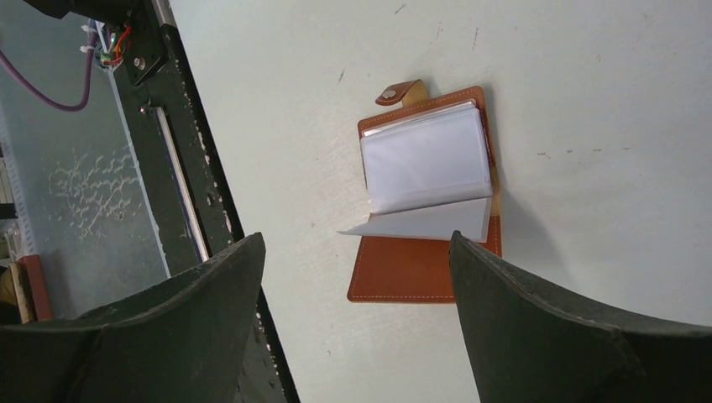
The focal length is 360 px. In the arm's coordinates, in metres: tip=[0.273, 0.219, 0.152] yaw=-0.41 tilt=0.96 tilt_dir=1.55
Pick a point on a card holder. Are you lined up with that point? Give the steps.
Card holder: pixel (401, 268)
Spot straight below the gripper: (429, 223)
Offset right in the image ≈ -0.019 m
Offset up in the image ≈ -0.031 m
Image right, in the arm's axes = (cos(yaw), sin(yaw)) = (cos(-0.41), sin(-0.41)) = (0.917, -0.399)
Image up, in the arm's axes = (-sin(yaw), cos(yaw)) = (0.399, 0.917)
Move = offset right · image right + offset up · image up = -0.019 · (0.917, -0.399) + (-0.031) · (0.399, 0.917) = (-0.030, -0.021) m
Goal = tip + move = (0.273, 0.219) + (-0.030, -0.021) = (0.243, 0.198) m
Distance to move = √((-0.030)² + (-0.021)²) = 0.037 m
Lined up (within 0.02 m)? 0.037 ≥ 0.02, so no
